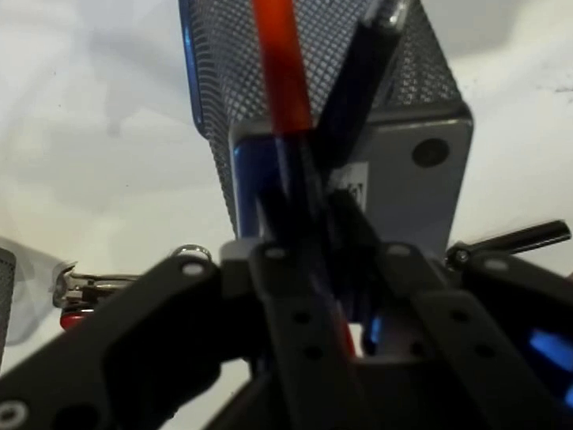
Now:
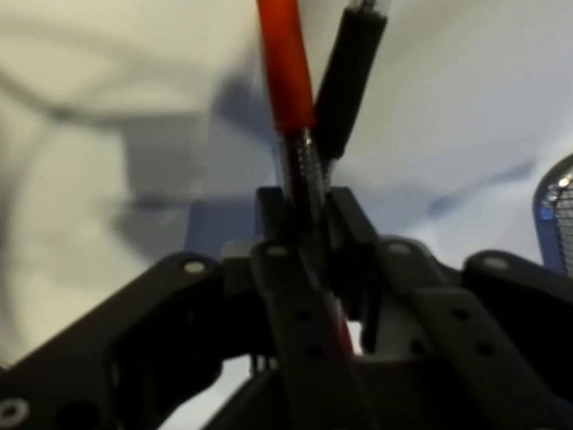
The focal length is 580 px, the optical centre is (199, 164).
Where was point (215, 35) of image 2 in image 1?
out of view
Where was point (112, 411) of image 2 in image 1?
on the gripper
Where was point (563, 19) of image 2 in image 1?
out of view
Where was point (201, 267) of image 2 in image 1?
on the gripper
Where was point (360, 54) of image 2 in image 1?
moved
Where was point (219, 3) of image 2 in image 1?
out of view
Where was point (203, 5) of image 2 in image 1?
out of view
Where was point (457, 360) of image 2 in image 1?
on the gripper
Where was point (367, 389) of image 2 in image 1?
on the gripper
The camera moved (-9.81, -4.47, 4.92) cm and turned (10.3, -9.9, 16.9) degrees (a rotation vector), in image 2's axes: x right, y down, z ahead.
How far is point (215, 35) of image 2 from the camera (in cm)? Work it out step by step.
Match in image 1: out of view, so can't triangulate
Estimated depth: about 17.0 cm
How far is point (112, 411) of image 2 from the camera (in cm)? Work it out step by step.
Match in image 1: it moves with the camera, so can't triangulate
Estimated depth: about 8.6 cm
